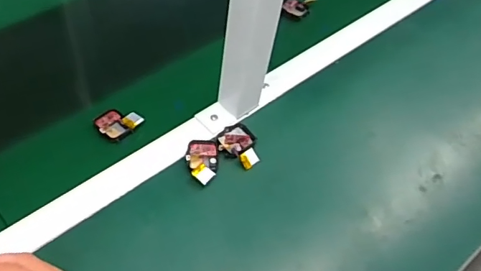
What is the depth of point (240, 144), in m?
0.557
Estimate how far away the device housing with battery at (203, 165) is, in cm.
55.3
